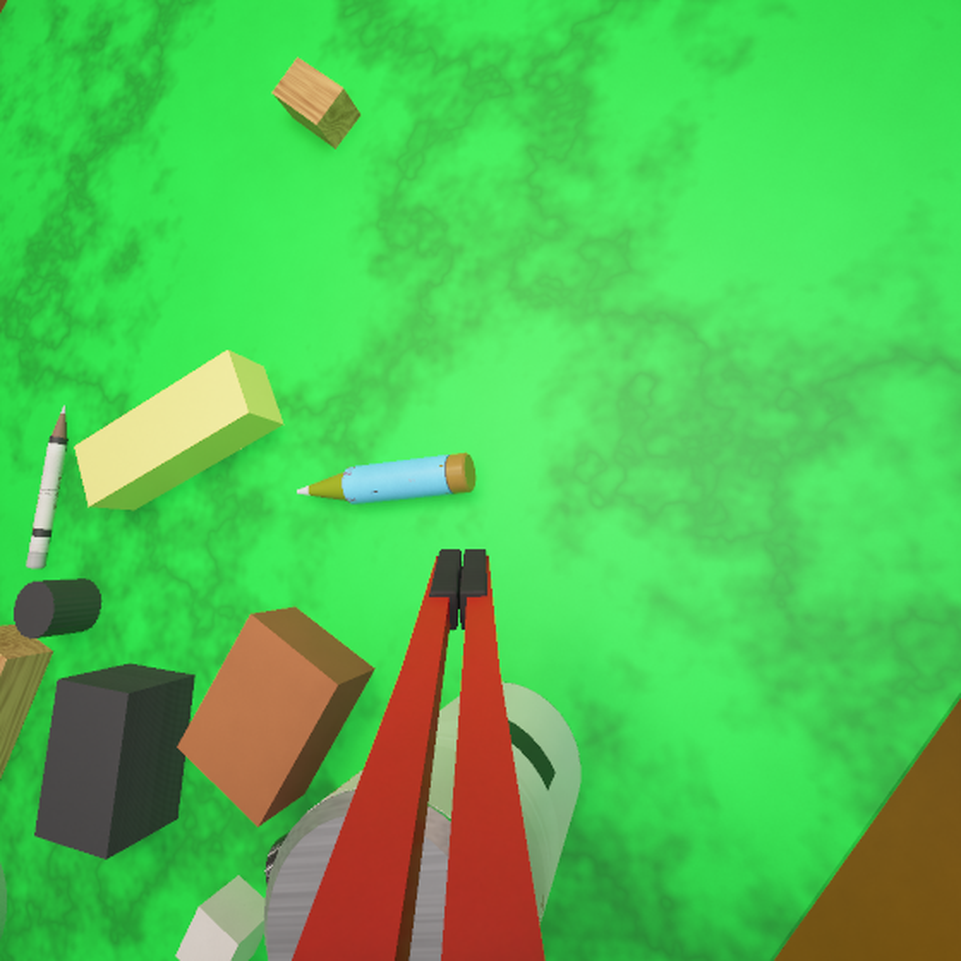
Q1. Is the block at pixel <114, 757> still farther away than 2.7 cm along the line the tool tip is pointing?
A1. yes

Q2. What's the distance between the gripper's fingertips and the cube at pixel <225, 925>? Tell me briefly.
A2. I estimate 22 cm.

Q3. how much the gripper must go left-right, up-down and front-back for touching the block at pixel <316, 102>? Tell me briefly.
A3. The fingertips need to go 8 cm left, 20 cm up and 18 cm forward.

Q4. The block at pixel <177, 433> within 41 cm of the fingers' ends?
A4. yes

Q5. Please tell me the depth of the pen at pixel <48, 495> as seen from the camera. Tell me briefly.
A5. That's 33 cm.

Q6. Lateral offset direction of the marker at pixel <398, 479> relative to the TCP: left or right? Tell me briefly.
A6. Left for the marker at pixel <398, 479>.

Q7. Operator check: the cap at pixel <57, 608> left or right of TCP? Tell me briefly.
A7. Left.

Q8. lateral offset of the block at pixel <275, 711> from the gripper fingers? Tell me briefly.
A8. From here, 9 cm left.

